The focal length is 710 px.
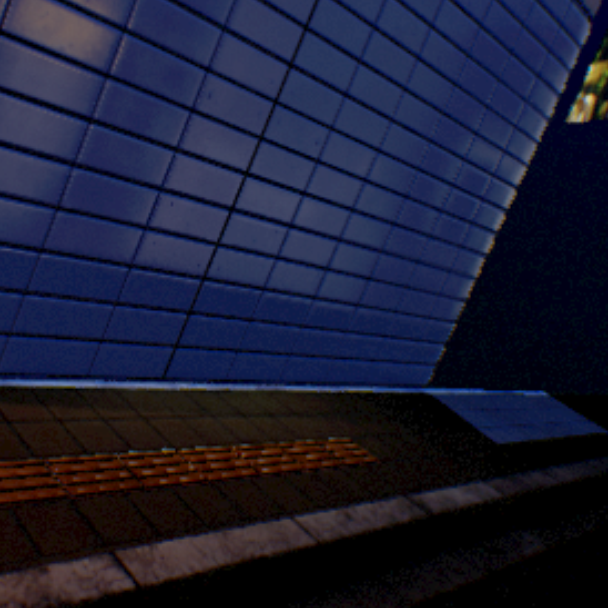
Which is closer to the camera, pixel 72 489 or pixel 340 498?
pixel 72 489

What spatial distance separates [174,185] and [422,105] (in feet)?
9.11

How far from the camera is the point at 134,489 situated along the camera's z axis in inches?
151

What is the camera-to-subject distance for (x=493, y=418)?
9.07m

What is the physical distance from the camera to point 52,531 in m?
3.19

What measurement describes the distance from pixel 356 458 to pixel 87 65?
11.8 ft

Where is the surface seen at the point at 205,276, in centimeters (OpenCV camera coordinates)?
(-74, -21, 523)

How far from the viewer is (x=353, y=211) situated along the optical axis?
6.30 m

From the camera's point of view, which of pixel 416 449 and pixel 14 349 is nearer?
pixel 14 349

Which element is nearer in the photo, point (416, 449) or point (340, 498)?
point (340, 498)

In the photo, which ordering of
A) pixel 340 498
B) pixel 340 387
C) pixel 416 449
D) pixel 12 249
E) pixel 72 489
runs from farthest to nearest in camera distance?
pixel 340 387, pixel 416 449, pixel 340 498, pixel 12 249, pixel 72 489

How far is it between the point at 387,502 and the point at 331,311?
1.95 m

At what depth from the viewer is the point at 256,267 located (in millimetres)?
5630

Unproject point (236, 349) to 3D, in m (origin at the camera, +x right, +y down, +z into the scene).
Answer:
(-0.58, 0.35, 5.90)

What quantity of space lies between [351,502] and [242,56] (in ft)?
9.87

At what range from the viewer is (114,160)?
4.14 metres

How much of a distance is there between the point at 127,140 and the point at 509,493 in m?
4.47

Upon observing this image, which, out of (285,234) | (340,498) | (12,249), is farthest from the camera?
(285,234)

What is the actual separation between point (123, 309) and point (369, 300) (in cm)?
301

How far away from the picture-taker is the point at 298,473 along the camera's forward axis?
503 centimetres

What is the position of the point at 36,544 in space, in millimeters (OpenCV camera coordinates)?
(-1154, 1025, 3059)

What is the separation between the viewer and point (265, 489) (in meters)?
4.58

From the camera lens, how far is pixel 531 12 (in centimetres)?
709
